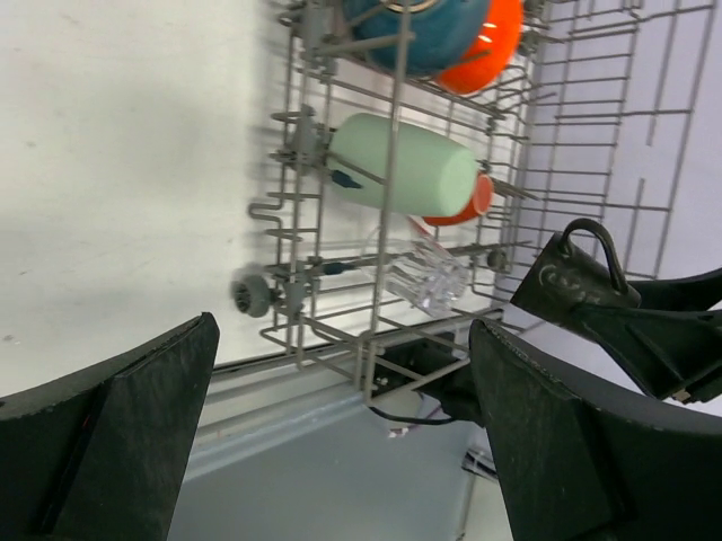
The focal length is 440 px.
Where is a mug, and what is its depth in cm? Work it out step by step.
Position in the image: (565, 278)
Edge pixels: (558, 325), (613, 243)
Span in pixels = sqrt((613 - 558)**2 + (325 - 243)**2) = 99 px
Physical span ~ 7.1 cm
Depth = focal length * physical span / span in pixels = 440 * 7.1 / 99 = 31.6 cm
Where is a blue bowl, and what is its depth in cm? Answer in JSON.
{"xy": [447, 25], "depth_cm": 31.9}
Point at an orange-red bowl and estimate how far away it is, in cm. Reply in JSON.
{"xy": [494, 45], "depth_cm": 39.8}
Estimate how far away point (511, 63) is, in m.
0.62
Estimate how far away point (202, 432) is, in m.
0.39
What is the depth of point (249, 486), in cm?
44.4
